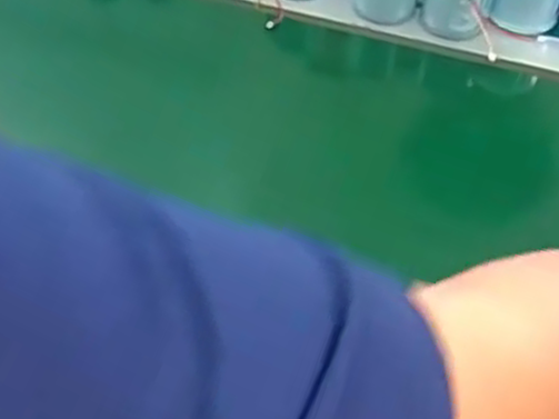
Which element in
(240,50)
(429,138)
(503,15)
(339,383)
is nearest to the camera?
(339,383)

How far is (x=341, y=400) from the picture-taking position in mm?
130

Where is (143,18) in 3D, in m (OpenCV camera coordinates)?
(-0.183, -0.259, 1.016)

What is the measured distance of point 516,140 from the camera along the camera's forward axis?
118.6 cm

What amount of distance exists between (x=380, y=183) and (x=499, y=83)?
20.85 inches

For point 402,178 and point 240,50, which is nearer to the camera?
point 240,50

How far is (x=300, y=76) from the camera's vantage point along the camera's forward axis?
114.3cm

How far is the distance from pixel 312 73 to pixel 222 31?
0.158m

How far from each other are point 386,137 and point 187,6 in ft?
1.275

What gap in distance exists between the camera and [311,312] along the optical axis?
0.432ft

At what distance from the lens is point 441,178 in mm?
1229

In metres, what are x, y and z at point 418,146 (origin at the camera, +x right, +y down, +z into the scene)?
(0.217, -0.100, 1.220)

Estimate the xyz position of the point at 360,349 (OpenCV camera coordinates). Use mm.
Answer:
(14, 25, 139)

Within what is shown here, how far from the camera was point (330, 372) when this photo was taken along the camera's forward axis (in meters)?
0.129

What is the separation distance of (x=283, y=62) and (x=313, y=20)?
0.440m

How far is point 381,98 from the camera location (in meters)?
1.196

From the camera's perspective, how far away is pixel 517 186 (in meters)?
1.202

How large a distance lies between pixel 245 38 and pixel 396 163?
1.073 ft

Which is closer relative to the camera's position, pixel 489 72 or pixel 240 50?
pixel 489 72

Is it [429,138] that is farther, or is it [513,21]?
[429,138]

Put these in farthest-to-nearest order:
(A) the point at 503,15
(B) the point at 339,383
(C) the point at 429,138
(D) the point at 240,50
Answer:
(C) the point at 429,138 > (D) the point at 240,50 > (A) the point at 503,15 > (B) the point at 339,383

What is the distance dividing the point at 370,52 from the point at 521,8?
13.7 centimetres

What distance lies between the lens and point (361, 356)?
5.44 inches
